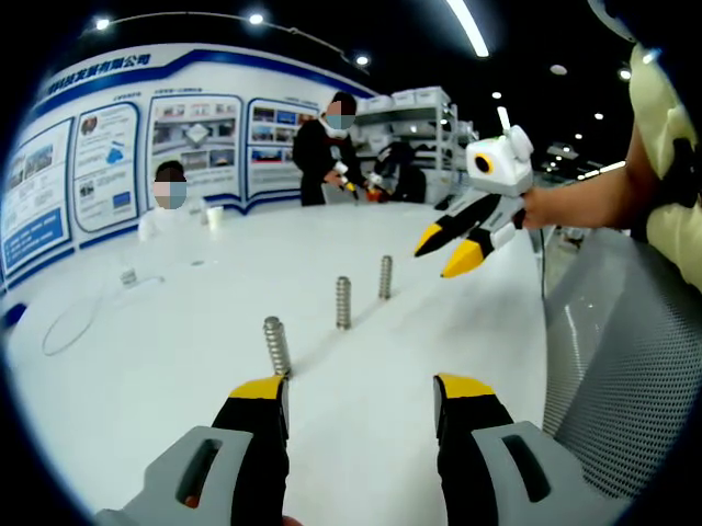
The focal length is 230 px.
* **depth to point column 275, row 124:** 2.05 meters
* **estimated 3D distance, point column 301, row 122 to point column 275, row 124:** 0.36 meters
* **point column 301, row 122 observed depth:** 2.28 meters
